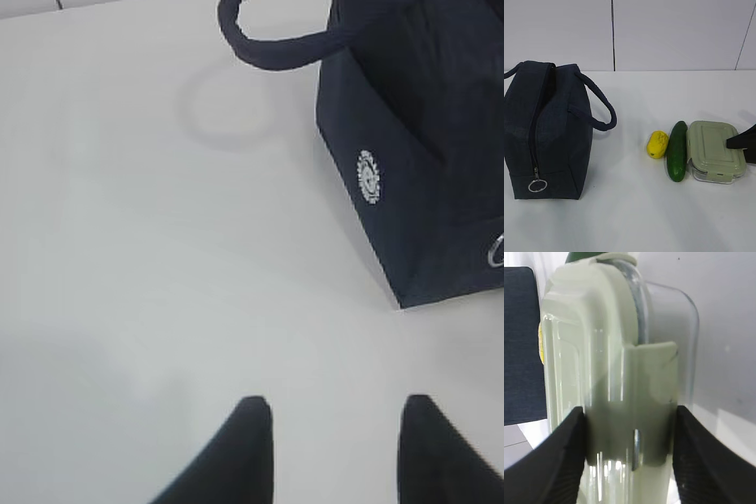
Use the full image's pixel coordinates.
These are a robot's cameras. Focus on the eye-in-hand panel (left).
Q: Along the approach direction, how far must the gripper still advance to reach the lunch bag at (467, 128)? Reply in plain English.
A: In the pointing direction, the distance still to close between the jaws and the lunch bag at (467, 128) is 21.4 centimetres.
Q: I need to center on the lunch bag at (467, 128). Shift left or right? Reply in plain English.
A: To bring the tool in line with the lunch bag at (467, 128), nudge it right.
